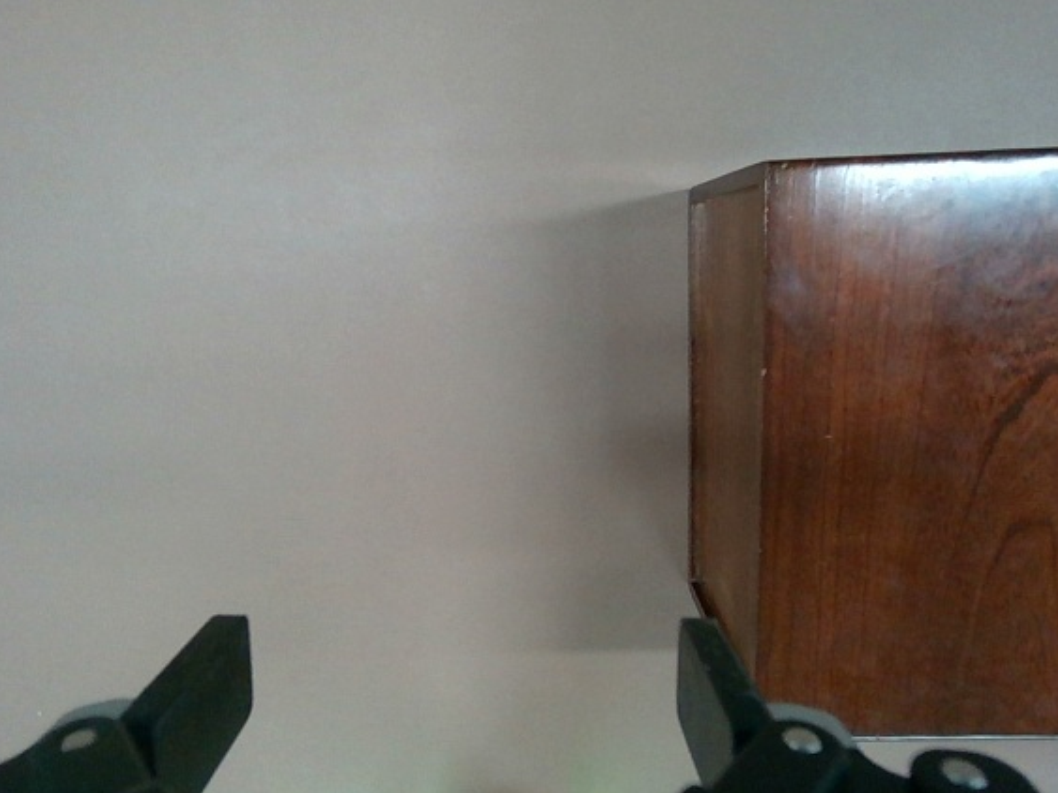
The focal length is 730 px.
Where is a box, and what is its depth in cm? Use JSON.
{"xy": [927, 450], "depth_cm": 40.5}
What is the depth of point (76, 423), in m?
0.654
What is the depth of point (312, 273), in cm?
61.8
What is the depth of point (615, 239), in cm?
60.0
